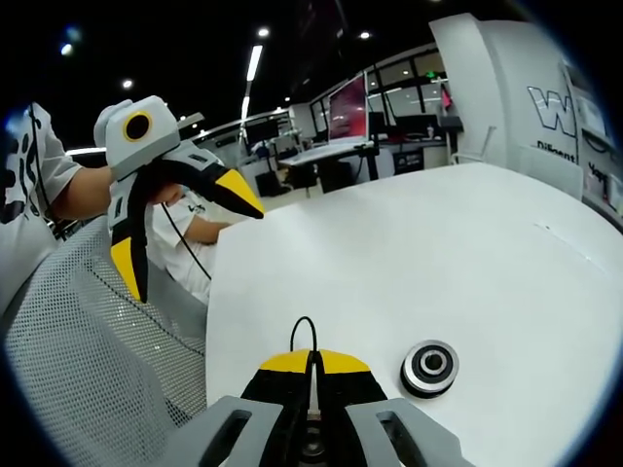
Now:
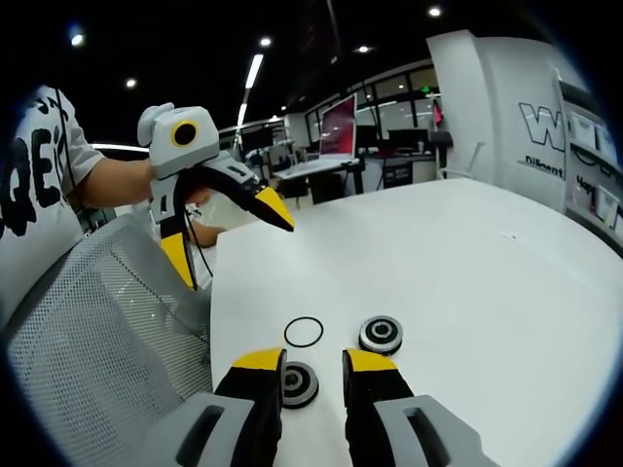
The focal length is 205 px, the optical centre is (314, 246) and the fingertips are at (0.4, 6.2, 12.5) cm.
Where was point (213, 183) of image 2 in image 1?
[176, 176]
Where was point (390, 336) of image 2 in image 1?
[444, 371]
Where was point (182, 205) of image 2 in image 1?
[142, 205]
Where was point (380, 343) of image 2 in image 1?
[430, 383]
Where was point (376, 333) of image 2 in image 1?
[426, 367]
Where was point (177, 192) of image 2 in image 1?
[134, 192]
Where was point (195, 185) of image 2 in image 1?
[161, 182]
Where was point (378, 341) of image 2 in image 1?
[428, 380]
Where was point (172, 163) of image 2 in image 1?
[129, 161]
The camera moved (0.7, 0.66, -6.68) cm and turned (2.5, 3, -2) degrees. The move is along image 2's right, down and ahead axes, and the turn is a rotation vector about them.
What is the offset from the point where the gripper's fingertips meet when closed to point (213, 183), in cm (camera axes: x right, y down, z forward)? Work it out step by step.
Match in image 1: (176, 176)
Lens distortion: too large to triangulate
Depth ≈ 19.4 cm
Right of the camera ≈ -10.8 cm
Down from the camera ≈ -6.8 cm
From the fingertips = (right, down, depth) - fingertips = (-10.8, -6.8, 19.4) - (0.4, 6.2, 12.5) = (-11.2, -13.0, 6.9) cm
Would the fingertips close on that exact spot? no
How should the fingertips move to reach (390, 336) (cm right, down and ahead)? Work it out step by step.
Match in image 1: (444, 371)
Lens distortion: too large to triangulate
Depth ≈ 16.6 cm
Right of the camera ≈ 7.0 cm
Down from the camera ≈ 8.2 cm
From the fingertips = (right, down, depth) - fingertips = (7.0, 8.2, 16.6) - (0.4, 6.2, 12.5) = (6.6, 2.0, 4.1) cm
Would the fingertips close on that exact spot? no
